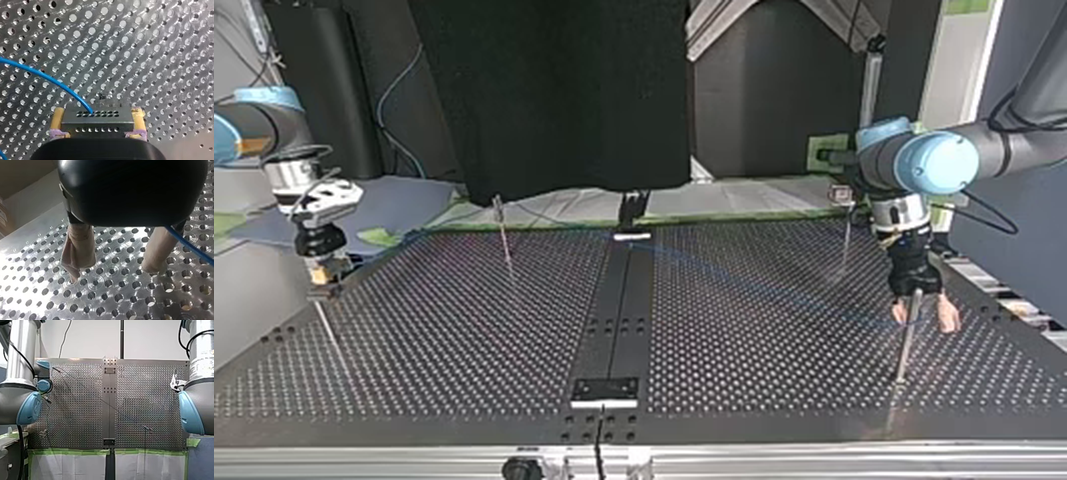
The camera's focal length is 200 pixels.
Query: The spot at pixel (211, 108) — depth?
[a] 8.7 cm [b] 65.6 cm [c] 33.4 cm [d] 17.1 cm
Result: [c] 33.4 cm
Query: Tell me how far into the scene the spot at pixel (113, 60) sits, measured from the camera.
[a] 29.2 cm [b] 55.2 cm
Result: [a] 29.2 cm
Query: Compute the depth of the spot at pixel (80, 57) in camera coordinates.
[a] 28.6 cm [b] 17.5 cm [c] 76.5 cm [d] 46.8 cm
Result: [a] 28.6 cm
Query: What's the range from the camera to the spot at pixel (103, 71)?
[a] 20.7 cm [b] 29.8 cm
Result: [b] 29.8 cm
